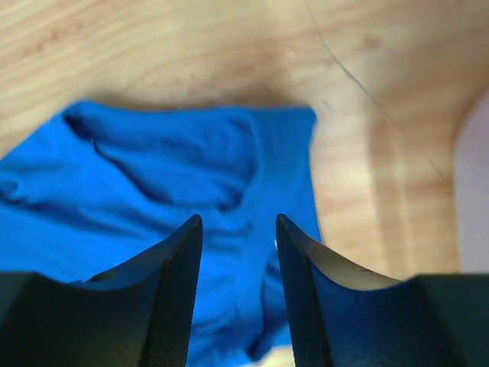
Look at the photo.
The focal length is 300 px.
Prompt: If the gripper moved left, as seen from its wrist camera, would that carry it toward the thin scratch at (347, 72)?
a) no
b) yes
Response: a

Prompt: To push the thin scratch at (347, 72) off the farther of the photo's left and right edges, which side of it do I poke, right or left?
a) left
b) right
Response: b

